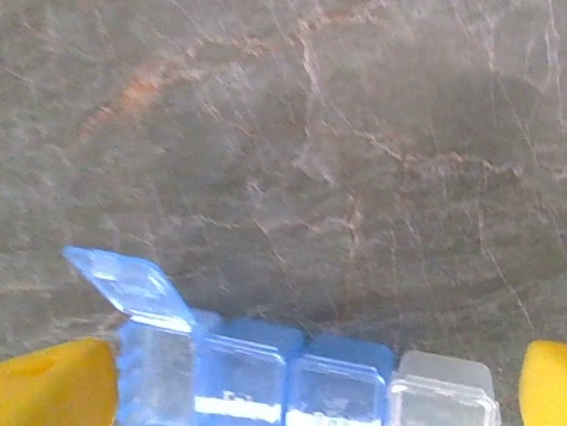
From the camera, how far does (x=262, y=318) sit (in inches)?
7.35

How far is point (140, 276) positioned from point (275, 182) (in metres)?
0.05

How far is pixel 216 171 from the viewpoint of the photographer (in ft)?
0.60

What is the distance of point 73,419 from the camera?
3.29 inches

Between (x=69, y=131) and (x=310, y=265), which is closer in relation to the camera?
(x=310, y=265)

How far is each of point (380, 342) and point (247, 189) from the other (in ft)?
0.21

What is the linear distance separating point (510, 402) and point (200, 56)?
14.3cm

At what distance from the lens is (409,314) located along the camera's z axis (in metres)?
0.17

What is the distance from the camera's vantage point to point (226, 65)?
0.17 metres

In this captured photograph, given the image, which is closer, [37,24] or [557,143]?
[557,143]

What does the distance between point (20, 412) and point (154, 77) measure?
0.438 ft

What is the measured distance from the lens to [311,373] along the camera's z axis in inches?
6.28

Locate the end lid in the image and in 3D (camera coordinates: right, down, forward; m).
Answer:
[129, 280], at (-0.041, 0.018, 0.152)

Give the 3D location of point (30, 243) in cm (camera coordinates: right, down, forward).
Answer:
(-9.6, 1.1, 21.5)

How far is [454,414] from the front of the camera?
0.482 ft

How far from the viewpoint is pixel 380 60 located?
6.21 inches

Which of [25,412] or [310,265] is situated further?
[310,265]

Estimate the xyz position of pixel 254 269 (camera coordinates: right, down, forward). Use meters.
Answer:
(-0.010, 0.018, 0.184)
